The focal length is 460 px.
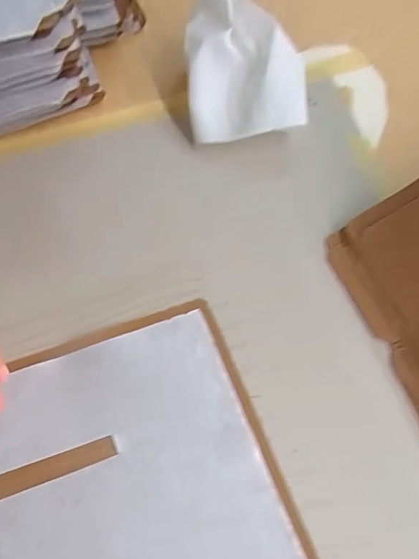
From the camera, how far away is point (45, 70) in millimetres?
317

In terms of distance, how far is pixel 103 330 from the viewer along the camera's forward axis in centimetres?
30.5

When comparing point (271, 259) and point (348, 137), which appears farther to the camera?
point (348, 137)

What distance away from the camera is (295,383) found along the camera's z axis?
31.6cm

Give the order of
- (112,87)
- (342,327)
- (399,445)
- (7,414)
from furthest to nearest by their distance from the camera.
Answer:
(112,87) > (342,327) > (399,445) > (7,414)

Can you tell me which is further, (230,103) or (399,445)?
(230,103)

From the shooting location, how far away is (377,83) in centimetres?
41.4

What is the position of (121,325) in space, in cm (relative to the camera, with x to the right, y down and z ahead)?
(-6.3, 3.4, 30.9)

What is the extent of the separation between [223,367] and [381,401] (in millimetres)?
108

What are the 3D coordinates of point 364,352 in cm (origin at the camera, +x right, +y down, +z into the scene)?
(10.4, 5.5, 33.1)

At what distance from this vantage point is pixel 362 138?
39.6 centimetres

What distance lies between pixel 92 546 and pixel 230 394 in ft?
0.428

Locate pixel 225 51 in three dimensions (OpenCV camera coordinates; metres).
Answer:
(0.006, -0.157, 0.361)

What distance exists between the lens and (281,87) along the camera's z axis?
1.185 ft

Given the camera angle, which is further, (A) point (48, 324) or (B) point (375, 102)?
(B) point (375, 102)

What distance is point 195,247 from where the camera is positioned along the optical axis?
1.109 feet

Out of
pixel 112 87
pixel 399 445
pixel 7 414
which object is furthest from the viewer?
pixel 112 87

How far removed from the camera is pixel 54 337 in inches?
11.71

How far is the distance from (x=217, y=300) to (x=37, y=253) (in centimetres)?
13.1

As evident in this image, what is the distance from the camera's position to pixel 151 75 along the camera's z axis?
0.404 m

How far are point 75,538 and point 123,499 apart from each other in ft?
0.123

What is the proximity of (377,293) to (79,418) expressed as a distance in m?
0.224

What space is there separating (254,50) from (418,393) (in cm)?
26.4
